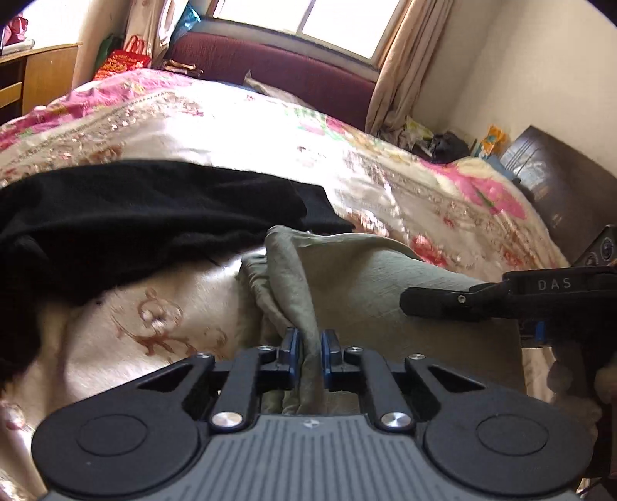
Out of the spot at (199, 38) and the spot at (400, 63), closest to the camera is the spot at (199, 38).
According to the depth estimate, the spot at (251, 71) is 1.64 m from the camera.
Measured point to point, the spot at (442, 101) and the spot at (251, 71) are 1.55 m apart.
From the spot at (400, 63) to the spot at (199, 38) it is 1.49 m.
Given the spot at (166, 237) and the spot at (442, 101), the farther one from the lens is the spot at (442, 101).
